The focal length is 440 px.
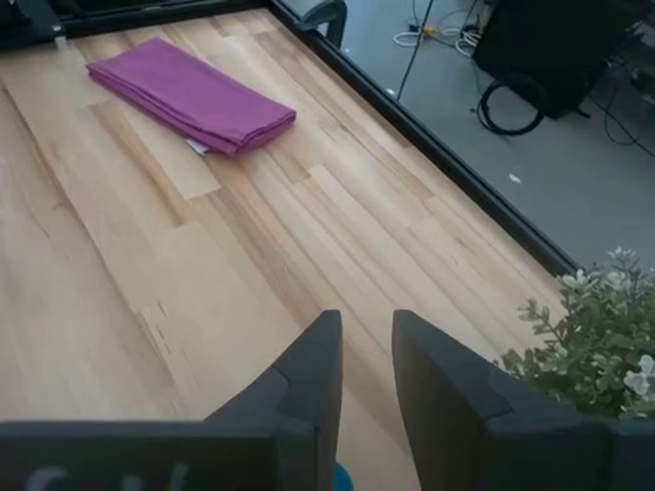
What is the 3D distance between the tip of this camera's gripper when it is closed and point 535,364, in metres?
0.203

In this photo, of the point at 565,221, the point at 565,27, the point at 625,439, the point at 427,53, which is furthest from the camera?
the point at 427,53

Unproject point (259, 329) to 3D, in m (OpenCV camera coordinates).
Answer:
(-0.058, 0.072, 0.383)

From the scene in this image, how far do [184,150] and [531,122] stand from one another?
6.908 feet

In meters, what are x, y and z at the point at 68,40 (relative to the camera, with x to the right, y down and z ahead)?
(-0.328, -0.261, 0.559)

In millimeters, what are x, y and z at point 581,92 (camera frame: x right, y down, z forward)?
(1271, -767, 2177)

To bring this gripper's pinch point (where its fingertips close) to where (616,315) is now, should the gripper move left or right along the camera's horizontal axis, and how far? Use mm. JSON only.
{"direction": "right", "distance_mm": 155}

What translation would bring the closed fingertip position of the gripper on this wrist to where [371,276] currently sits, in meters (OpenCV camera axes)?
(0.033, 0.012, 0.330)

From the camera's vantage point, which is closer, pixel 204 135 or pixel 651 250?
pixel 204 135

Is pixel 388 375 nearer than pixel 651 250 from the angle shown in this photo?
Yes

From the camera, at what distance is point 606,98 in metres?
2.506

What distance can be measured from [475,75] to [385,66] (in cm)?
52.0

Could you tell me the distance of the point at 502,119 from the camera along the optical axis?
2.166 meters

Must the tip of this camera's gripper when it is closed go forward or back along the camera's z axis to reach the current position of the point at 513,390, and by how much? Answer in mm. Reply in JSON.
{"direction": "back", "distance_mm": 43}

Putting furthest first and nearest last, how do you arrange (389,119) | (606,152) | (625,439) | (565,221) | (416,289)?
(606,152) > (565,221) > (389,119) > (416,289) > (625,439)

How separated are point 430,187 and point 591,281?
0.920ft

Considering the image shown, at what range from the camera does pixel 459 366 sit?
0.075 meters

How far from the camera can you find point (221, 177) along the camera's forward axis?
0.475 meters

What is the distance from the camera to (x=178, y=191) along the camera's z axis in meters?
0.452

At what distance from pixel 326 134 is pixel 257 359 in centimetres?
30.4

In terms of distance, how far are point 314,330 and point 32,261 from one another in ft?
1.246

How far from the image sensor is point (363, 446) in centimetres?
34.4

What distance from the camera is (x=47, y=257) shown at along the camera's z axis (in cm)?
38.2

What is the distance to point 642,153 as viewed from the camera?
7.487ft

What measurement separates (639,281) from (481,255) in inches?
8.81

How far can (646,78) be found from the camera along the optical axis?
2.499 meters

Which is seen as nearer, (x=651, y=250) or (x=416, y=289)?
(x=416, y=289)
